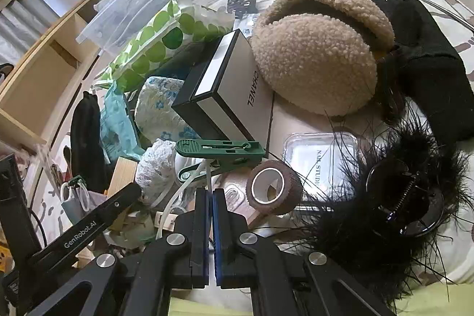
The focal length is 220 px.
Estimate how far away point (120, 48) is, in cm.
34.6
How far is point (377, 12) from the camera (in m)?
0.125
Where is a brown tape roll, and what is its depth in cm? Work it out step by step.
Position in the image: (274, 187)
Opposite edges: (270, 214), (278, 160)
Apparent size = √((278 - 270)² + (214 - 160)²) = 55 px
Physical size ≈ 4.2 cm
Depth = focal length · physical size / apparent size = 220 · 4.2 / 55 = 16.8 cm
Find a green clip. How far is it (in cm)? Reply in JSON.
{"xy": [218, 149], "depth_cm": 12.4}
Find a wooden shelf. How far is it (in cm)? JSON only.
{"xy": [37, 91], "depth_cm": 86.2}
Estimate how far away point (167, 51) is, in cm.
22.6
